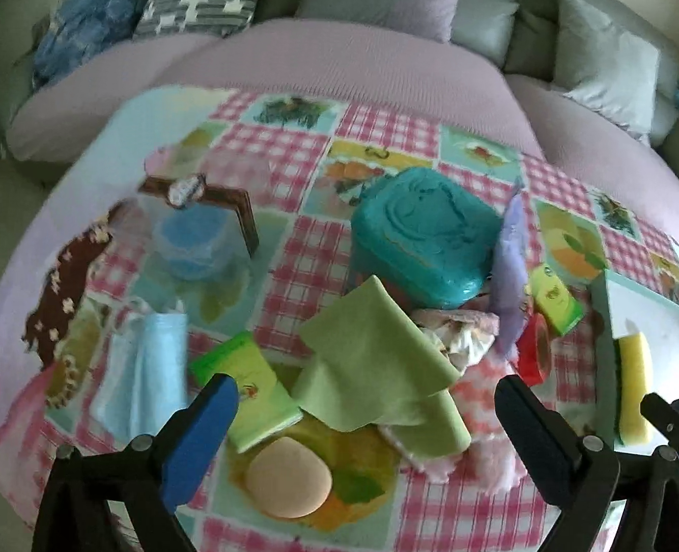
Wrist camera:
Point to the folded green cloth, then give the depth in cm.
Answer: (381, 366), 15.2 cm
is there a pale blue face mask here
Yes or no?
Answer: yes
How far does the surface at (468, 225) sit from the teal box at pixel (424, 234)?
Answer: around 2.9 cm
